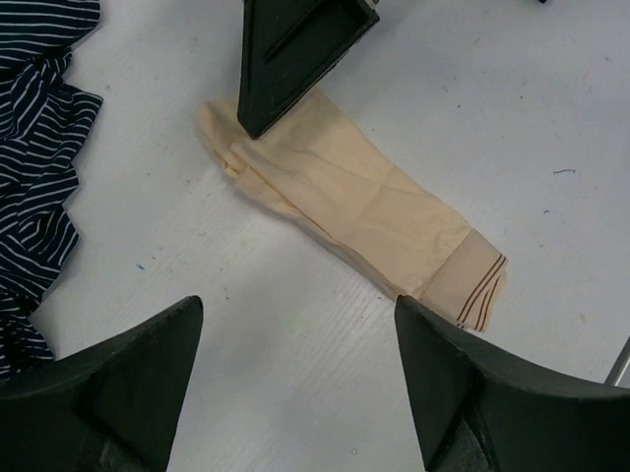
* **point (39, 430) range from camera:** 6.0 centimeters
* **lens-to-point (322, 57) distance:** 18.4 centimeters
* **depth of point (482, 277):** 31.1 centimeters
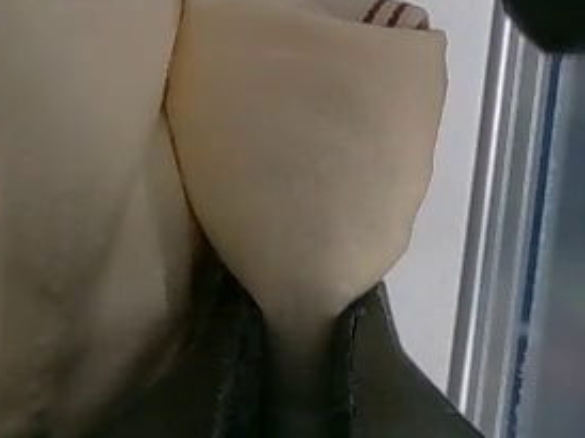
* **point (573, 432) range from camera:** 45.0 centimeters
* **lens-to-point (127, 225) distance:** 12.0 centimeters
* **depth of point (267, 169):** 12.5 centimeters
